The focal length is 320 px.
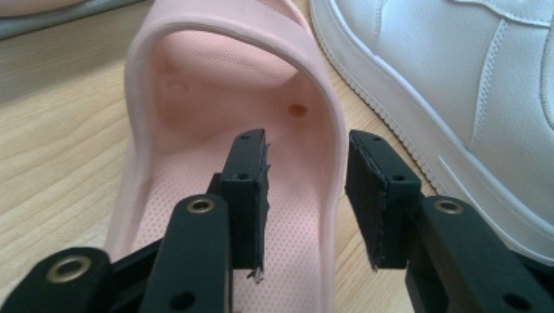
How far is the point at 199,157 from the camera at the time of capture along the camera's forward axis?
16.1 cm

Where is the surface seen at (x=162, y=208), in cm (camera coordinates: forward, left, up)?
(14.0, 4.9, -2.3)

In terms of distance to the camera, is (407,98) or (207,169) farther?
(407,98)

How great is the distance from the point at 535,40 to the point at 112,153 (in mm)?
206

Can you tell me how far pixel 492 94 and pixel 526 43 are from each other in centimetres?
2.5

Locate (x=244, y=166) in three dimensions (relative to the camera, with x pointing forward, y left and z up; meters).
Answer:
(0.087, 0.009, -0.003)

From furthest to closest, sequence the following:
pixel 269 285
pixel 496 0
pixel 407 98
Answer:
pixel 407 98 > pixel 496 0 > pixel 269 285

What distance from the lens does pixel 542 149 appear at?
0.463ft

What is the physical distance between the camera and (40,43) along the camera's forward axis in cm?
19.0

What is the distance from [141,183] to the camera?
0.452 feet

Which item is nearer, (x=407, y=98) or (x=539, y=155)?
(x=539, y=155)

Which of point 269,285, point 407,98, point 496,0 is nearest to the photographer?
point 269,285

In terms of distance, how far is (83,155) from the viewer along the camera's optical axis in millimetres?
161

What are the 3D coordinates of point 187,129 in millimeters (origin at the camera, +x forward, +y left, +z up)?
(162, 44, 13)

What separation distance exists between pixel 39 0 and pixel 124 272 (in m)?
0.18

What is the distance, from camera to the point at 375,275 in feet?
0.52

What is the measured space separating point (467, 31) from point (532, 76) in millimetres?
40

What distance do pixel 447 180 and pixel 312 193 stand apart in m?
0.09

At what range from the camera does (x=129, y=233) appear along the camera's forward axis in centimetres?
12.8

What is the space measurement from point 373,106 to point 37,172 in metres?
0.20

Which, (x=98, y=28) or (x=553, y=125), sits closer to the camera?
(x=553, y=125)

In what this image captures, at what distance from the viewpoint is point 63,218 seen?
0.14 m

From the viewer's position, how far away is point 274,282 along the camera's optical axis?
13.3 cm
